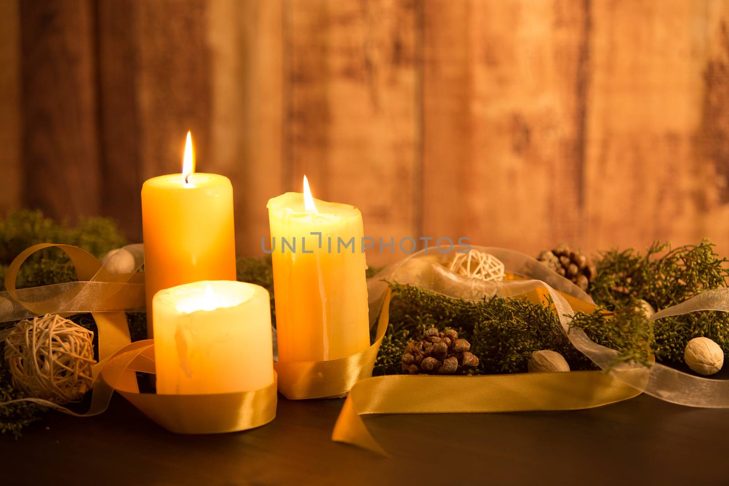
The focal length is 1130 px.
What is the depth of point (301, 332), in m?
0.69
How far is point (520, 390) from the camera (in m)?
0.69
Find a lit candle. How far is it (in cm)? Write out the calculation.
Location: (187, 228)
Edges: (150, 336), (189, 133)
Span in the image = √((189 − 150)² + (336 − 133)²) = 207 px
True span ≈ 12.9 cm
Depth = focal length × true span ÷ span in the image = 1130 × 12.9 ÷ 207 = 70.4 cm
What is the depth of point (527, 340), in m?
0.73
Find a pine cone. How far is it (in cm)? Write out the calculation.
Location: (438, 354)
Edges: (403, 356), (474, 354)
Span in the image = √((474 − 403)² + (356 − 354)²) = 71 px
True span ≈ 4.5 cm
Depth = focal length × true span ÷ span in the image = 1130 × 4.5 ÷ 71 = 71.6 cm
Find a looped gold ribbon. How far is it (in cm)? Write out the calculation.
Location: (187, 405)
Edges: (101, 371), (268, 422)
Span in the image = √((268 − 101)² + (422 − 371)²) = 175 px
True span ≈ 10.1 cm
Depth = focal length × true span ÷ span in the image = 1130 × 10.1 ÷ 175 = 65.2 cm
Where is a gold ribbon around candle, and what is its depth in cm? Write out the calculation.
Location: (330, 370)
Edges: (282, 393), (384, 335)
Span in the image = √((384 − 282)² + (393 − 335)²) = 117 px
True span ≈ 7.3 cm
Depth = focal length × true span ÷ span in the image = 1130 × 7.3 ÷ 117 = 70.5 cm
